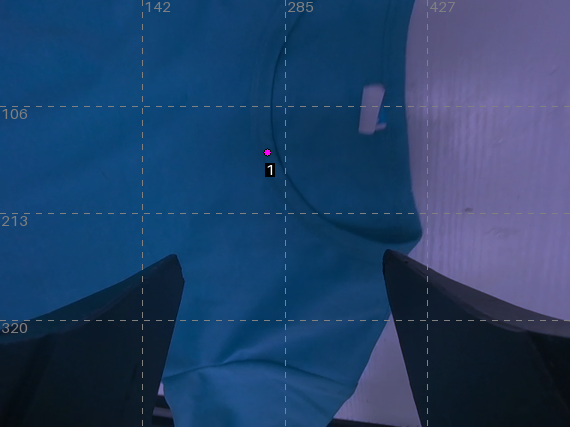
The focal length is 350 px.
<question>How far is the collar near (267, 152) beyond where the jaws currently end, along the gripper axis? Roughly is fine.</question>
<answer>Approx. 4 in.</answer>
